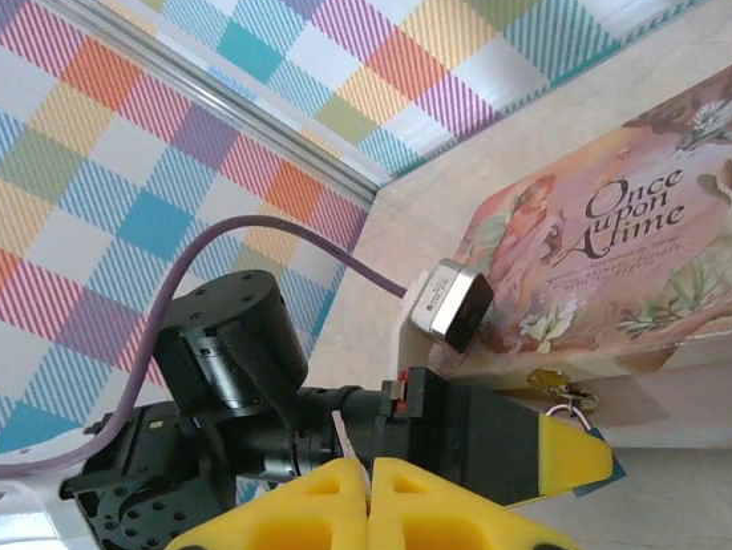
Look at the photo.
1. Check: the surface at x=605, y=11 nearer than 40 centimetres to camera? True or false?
False
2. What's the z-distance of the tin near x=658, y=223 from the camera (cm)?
Approx. 23.0 centimetres
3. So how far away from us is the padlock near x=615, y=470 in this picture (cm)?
Approx. 23.4 centimetres
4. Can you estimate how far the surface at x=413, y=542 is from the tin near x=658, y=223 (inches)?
Approx. 8.2 inches
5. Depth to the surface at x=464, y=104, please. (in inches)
Approx. 28.1 inches
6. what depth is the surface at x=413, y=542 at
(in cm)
Approx. 7.2 centimetres
